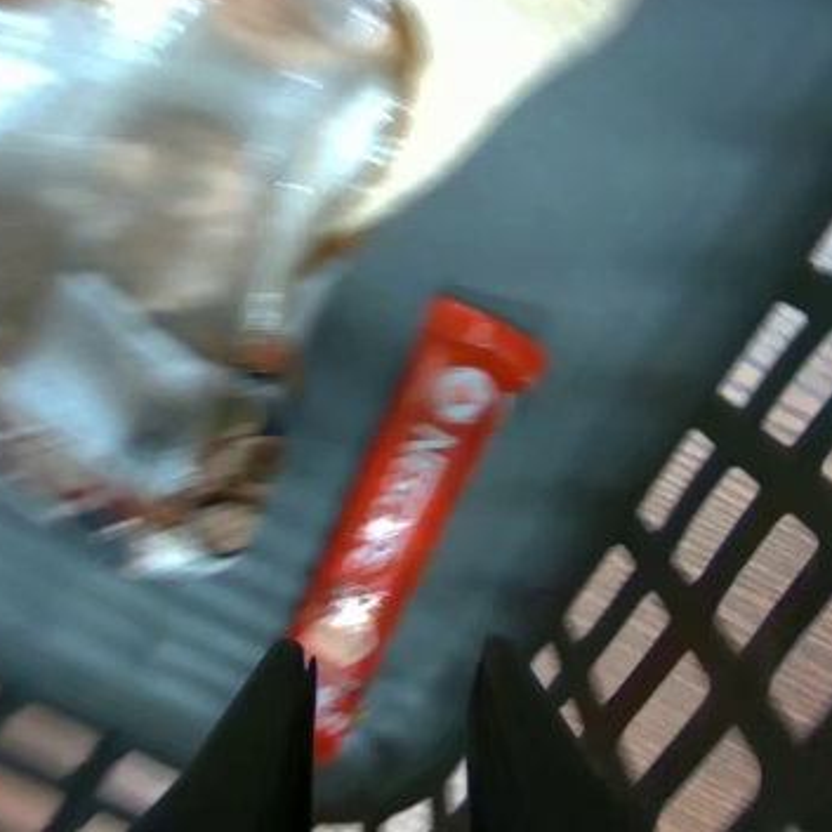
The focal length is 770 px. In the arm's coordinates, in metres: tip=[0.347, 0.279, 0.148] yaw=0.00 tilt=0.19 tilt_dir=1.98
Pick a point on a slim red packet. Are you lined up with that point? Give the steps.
Slim red packet: pixel (477, 361)
Spot straight below the gripper: (413, 411)
Gap right in the image ≈ 0.017 m
Gap up in the image ≈ 0.014 m
Image right, in the arm's axes = (cos(yaw), sin(yaw)) = (cos(0.00), sin(0.00)) = (1.000, 0.000)
Image up, in the arm's axes = (-sin(yaw), cos(yaw)) = (0.000, 1.000)
Move = gap right · image right + gap up · image up = 0.017 · (1.000, 0.000) + 0.014 · (0.000, 1.000) = (0.017, 0.014) m
New position = tip + move = (0.347, 0.279) + (0.017, 0.014) = (0.364, 0.293) m
Distance to move = √(0.017² + 0.014²) = 0.022 m
Lined up (within 0.02 m)? 0.022 ≥ 0.02, so no
